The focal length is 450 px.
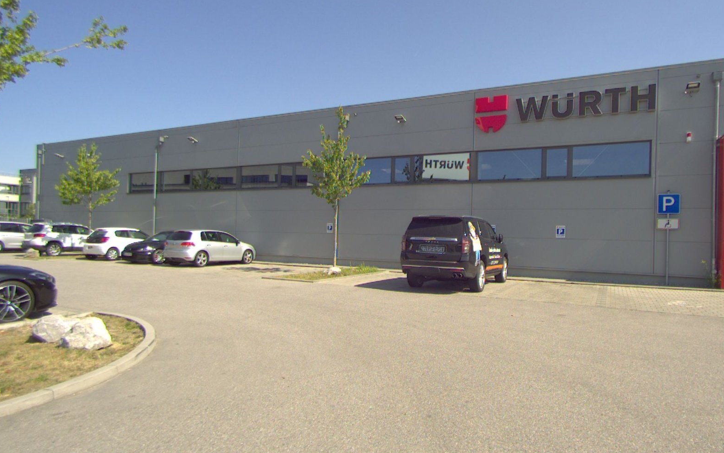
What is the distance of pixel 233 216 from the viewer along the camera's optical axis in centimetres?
2294

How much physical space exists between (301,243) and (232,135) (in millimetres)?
6701

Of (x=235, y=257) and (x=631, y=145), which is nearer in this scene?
(x=631, y=145)

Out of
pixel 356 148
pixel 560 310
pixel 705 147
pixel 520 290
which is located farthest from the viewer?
pixel 356 148

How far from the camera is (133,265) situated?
56.0 feet

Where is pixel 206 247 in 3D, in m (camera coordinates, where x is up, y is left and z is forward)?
(-0.80, 6.29, 18.70)

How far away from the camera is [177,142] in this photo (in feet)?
82.1

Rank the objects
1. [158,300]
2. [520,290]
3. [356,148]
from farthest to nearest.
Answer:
[356,148] → [520,290] → [158,300]

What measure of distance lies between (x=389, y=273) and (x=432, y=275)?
11.2ft

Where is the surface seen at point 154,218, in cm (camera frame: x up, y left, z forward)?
(41, 1153, 2582)

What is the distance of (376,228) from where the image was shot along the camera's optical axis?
19061mm

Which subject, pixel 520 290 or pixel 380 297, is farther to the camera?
pixel 520 290

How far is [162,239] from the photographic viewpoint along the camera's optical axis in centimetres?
1855

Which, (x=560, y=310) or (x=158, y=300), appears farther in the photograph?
(x=158, y=300)

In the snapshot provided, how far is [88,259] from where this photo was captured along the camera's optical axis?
19458 millimetres

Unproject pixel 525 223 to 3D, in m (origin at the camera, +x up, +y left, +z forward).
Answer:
(0.10, -5.88, 16.08)

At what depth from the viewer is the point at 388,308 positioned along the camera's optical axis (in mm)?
8504

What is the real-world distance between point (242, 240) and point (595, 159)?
14.7 metres

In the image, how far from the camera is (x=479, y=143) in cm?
1700

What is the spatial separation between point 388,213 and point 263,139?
7.59 m

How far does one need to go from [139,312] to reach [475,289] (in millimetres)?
7524

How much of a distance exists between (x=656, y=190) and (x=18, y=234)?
31.1 metres

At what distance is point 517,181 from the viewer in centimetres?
1630
